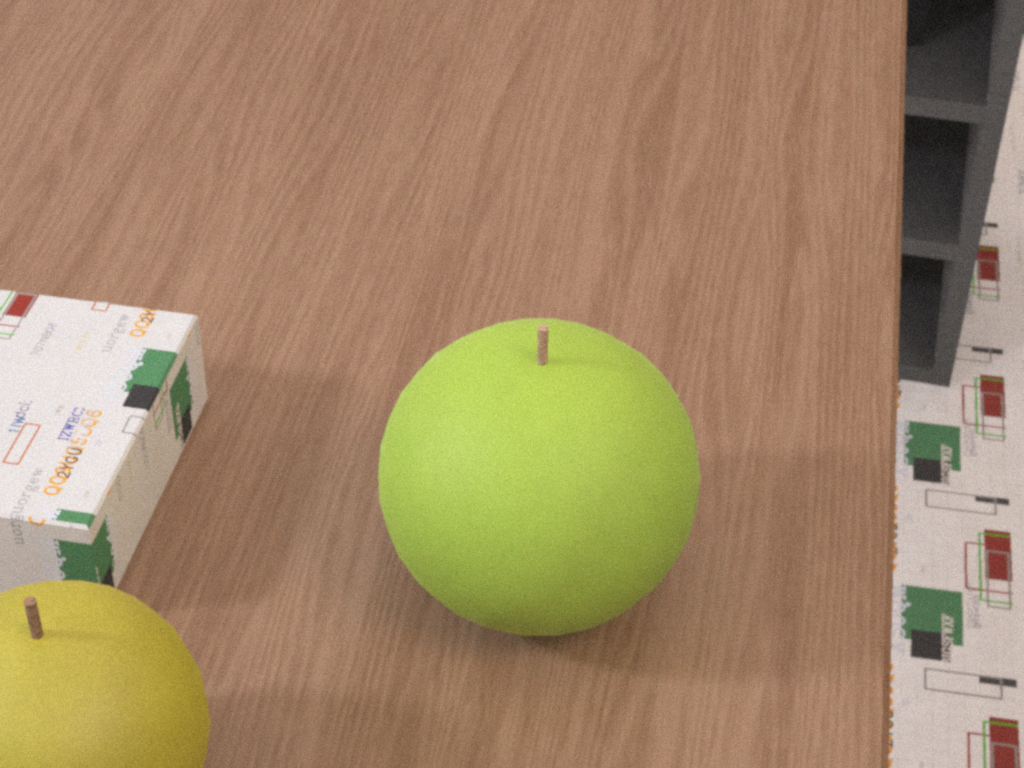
From the lens, point (452, 413) is about 43.7 cm away.
Judging by eye, point (596, 613) is 44.6 cm from the camera.
The estimated depth of point (802, 585) from the camera is 48.8 cm.
The depth of point (17, 439) is 48.0 cm.
Point (182, 714) sits 39.9 cm from the camera.
Along the camera's viewing axis, point (533, 389) is 43.6 cm out.
